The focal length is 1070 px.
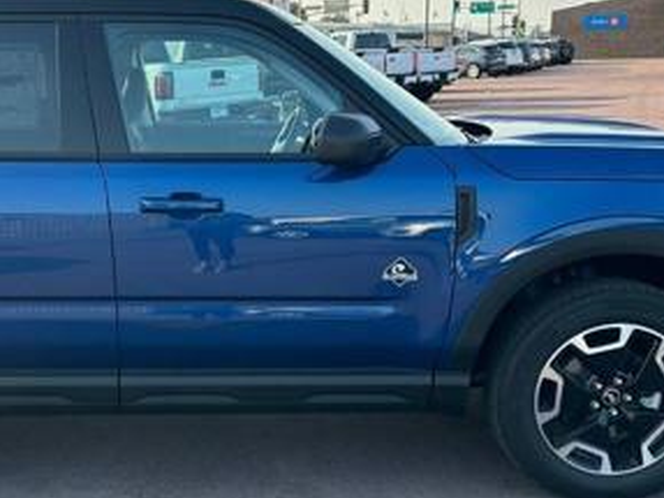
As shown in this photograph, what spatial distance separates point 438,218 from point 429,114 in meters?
0.55

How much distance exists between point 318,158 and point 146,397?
1.06 meters

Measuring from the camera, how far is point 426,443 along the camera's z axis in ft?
15.5

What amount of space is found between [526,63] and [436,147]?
52290 mm

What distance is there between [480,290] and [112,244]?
4.28 ft

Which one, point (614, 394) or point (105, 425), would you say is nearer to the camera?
point (614, 394)

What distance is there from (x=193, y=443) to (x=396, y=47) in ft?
96.0

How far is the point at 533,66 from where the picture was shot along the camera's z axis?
186 ft

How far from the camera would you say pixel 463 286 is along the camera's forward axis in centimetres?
388

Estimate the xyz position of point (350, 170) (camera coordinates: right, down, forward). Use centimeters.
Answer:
(6, -27, 380)

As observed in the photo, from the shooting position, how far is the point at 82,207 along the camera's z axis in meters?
3.68

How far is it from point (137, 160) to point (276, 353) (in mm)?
850

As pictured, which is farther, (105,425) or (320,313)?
(105,425)

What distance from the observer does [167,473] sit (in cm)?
431

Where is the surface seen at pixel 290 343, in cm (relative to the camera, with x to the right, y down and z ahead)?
(-15, 34, 387)

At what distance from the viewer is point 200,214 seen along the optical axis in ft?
12.2

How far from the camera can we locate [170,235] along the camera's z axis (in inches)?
146

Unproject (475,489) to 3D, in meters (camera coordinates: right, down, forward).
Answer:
(0.54, 0.93, 4.24)

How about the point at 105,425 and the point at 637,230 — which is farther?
the point at 105,425

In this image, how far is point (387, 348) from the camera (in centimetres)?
392

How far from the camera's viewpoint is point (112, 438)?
4665 millimetres
